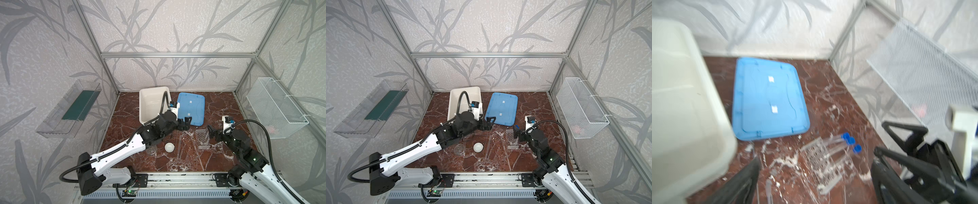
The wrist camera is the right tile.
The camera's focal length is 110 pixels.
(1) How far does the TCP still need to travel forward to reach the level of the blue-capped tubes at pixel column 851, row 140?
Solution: Approx. 30.6 centimeters
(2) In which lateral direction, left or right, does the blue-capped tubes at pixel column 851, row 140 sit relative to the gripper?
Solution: Right
